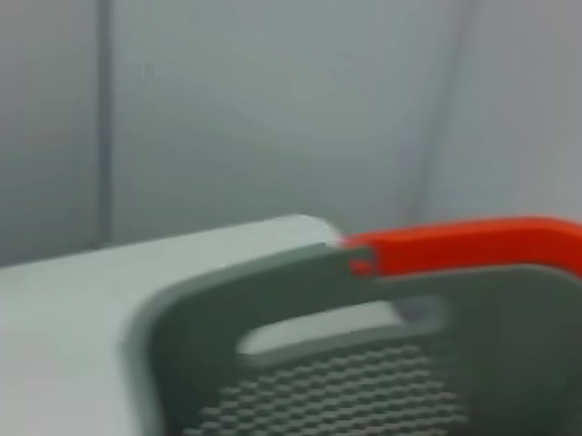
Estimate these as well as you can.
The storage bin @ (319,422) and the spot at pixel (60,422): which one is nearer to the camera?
the storage bin @ (319,422)
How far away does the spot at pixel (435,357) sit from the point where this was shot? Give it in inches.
20.6 inches
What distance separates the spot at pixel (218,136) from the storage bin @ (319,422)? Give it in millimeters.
354 millimeters
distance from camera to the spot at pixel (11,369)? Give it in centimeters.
63.5 centimeters
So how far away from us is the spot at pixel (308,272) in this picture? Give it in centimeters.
45.6 centimeters
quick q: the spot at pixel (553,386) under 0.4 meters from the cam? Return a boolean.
false
